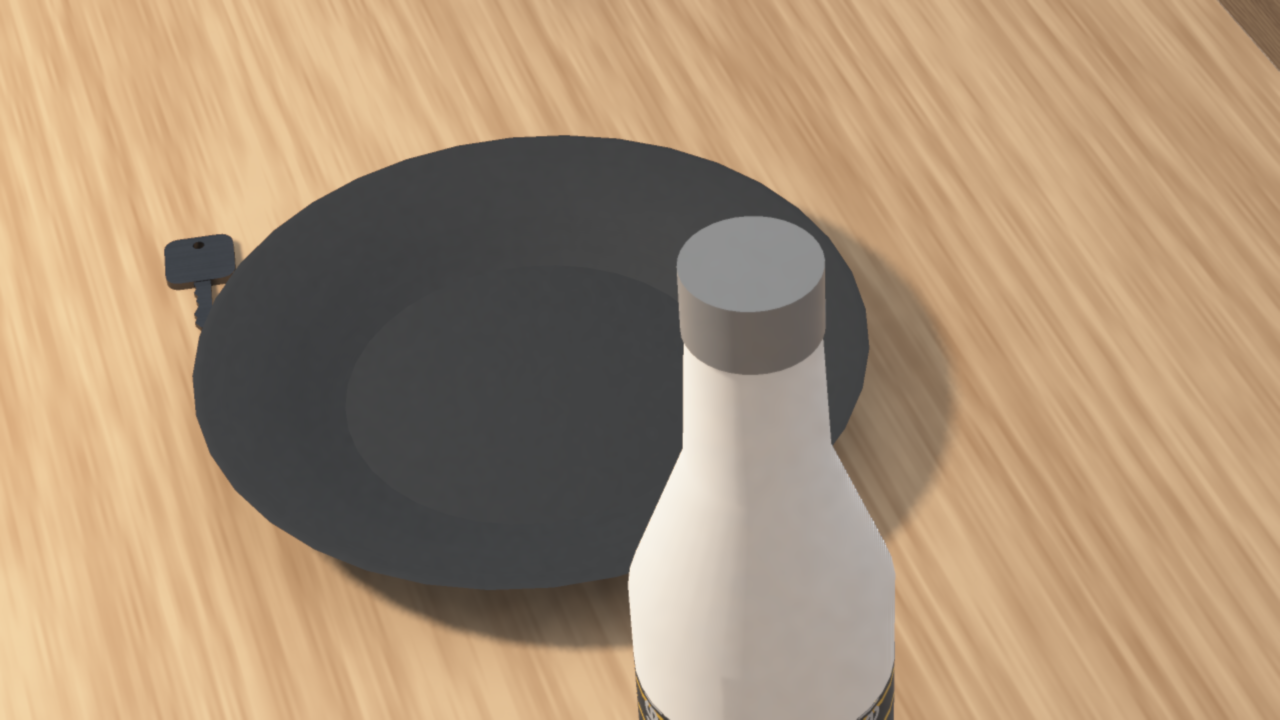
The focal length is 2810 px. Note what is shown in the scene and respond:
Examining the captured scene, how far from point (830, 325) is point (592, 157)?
115 mm

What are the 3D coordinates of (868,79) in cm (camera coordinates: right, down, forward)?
(8.1, -10.0, 99.7)

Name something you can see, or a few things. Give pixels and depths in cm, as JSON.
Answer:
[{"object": "bottle", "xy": [759, 508], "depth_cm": 59.3}, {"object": "key", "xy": [200, 268], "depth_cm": 93.4}]

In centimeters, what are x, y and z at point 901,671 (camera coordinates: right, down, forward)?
(7.4, 8.8, 79.1)

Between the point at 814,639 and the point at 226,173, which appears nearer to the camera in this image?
the point at 814,639

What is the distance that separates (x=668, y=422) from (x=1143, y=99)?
23.0cm

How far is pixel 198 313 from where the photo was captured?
0.918 metres

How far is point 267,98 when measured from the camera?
1.008m

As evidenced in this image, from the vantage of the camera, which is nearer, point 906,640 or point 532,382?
point 906,640

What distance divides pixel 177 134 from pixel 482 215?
0.432 feet

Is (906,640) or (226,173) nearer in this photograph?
(906,640)

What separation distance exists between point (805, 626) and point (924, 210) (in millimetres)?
358

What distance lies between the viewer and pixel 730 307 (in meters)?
0.559

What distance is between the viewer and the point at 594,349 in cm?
89.2

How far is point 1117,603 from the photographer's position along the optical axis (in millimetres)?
806

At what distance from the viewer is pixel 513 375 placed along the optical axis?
885mm

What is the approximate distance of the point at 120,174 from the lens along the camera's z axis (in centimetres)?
97.9

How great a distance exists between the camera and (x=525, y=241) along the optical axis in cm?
92.9
